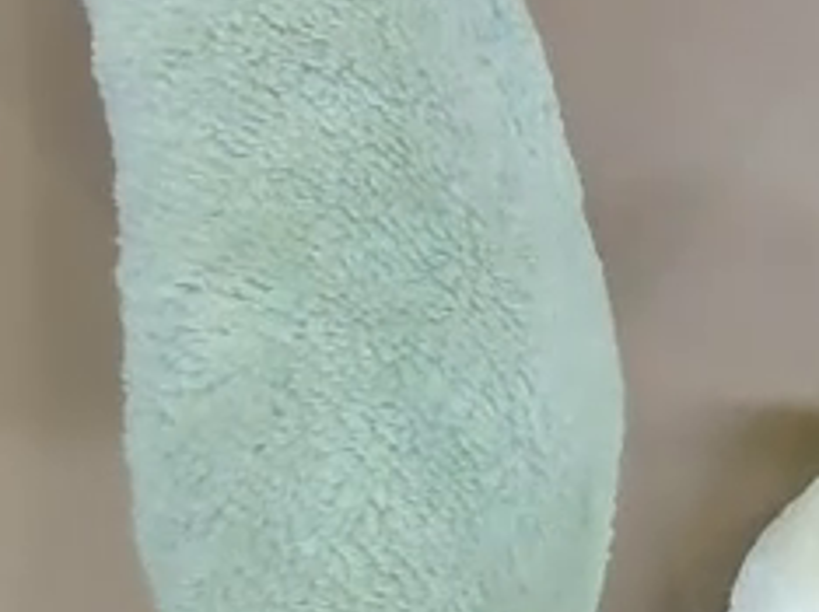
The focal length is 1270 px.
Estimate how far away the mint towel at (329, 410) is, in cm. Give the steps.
True size ≈ 5.9 cm
Opposite edges: (126, 443), (617, 365)
Size in the image = √((617 - 126)² + (443 - 365)²) = 497 px
Depth = focal length · true size / size in the image = 1270 · 5.9 / 497 = 15.1 cm
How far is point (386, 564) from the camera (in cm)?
12.5
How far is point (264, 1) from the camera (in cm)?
15.7
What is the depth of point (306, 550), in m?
0.13
